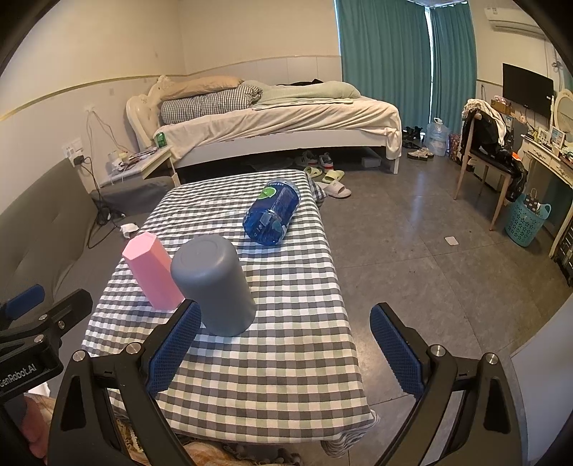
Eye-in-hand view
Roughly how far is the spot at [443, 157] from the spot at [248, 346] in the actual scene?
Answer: roughly 298 centimeters
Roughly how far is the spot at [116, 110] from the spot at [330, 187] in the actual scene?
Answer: roughly 178 centimeters
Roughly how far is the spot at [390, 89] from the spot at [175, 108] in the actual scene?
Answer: roughly 301 centimeters
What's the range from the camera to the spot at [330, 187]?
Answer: roughly 149 centimeters
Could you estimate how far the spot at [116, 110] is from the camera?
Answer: roughly 110 centimeters
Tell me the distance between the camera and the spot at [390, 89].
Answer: roughly 253 centimeters
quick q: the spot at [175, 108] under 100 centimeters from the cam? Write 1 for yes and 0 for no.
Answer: 0
